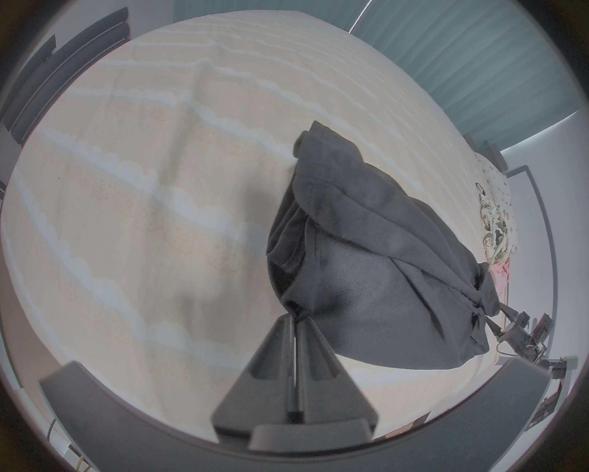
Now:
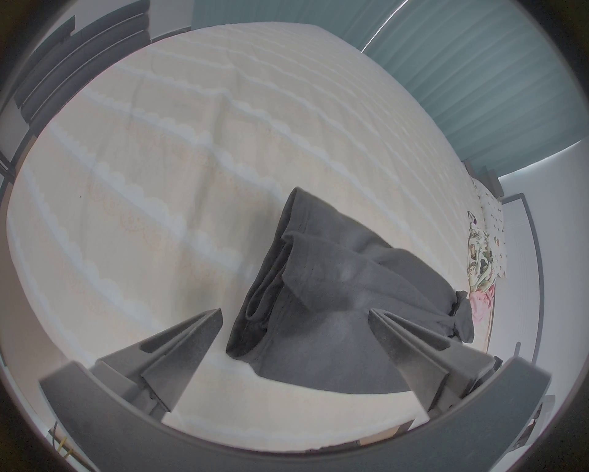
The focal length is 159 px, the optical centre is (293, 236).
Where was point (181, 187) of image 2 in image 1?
[157, 146]
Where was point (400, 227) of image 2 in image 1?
[413, 187]
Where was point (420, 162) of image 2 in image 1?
[422, 128]
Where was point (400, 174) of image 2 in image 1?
[404, 135]
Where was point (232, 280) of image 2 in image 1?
[217, 245]
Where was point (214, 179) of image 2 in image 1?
[194, 134]
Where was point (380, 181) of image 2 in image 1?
[385, 139]
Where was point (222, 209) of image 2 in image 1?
[203, 162]
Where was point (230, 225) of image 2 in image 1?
[212, 179]
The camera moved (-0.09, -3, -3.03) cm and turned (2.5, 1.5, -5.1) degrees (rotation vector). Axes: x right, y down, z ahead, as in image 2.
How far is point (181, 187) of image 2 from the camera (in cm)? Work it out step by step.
Match in image 1: (157, 146)
Lens distortion: too large to triangulate
Estimated depth ≈ 11.6 cm
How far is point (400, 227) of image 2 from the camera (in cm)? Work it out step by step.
Match in image 1: (413, 187)
Lens distortion: too large to triangulate
Estimated depth ≈ 21.6 cm
